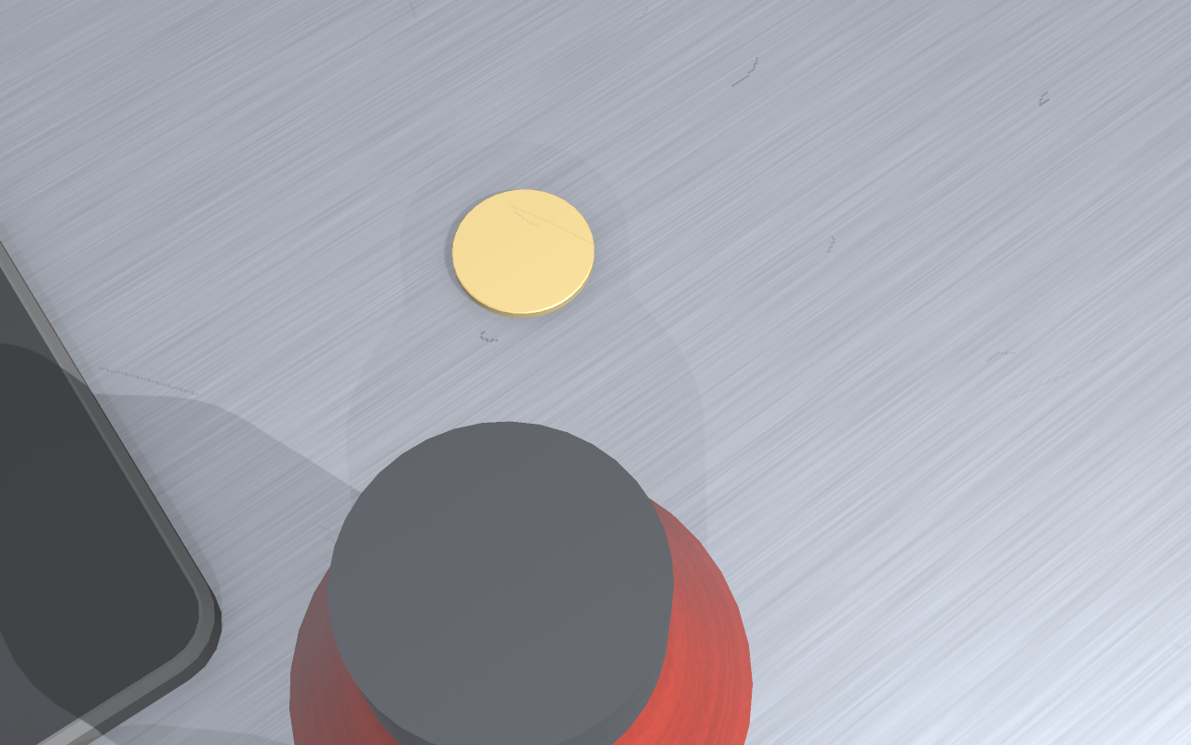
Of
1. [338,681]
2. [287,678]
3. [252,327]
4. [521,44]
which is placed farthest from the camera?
[521,44]

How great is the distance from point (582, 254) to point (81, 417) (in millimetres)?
89

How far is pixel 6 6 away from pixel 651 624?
0.22 meters

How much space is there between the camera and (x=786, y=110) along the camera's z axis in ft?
0.94

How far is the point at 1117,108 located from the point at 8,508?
207mm

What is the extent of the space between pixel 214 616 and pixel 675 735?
0.367 ft

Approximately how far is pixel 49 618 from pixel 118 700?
17mm

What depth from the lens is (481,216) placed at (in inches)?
10.76

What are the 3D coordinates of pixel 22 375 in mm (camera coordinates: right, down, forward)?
(-95, 1, 254)

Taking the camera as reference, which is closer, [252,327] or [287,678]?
[287,678]

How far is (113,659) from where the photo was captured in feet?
0.77

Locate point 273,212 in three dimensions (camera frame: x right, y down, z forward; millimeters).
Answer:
(-58, -29, 276)

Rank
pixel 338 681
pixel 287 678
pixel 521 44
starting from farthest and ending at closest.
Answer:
pixel 521 44, pixel 287 678, pixel 338 681

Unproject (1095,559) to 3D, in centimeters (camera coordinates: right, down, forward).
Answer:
(8.1, 3.0, 24.7)

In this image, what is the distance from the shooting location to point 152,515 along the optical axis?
243mm

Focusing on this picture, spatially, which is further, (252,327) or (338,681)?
(252,327)

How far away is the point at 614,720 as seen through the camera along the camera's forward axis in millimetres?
131

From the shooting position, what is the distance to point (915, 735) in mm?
235

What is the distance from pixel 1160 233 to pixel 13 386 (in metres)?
0.20

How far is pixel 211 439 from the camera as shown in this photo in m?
0.26

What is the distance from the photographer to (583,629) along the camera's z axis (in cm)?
13.1

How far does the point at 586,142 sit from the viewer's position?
11.12 inches

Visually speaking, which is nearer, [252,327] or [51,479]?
[51,479]
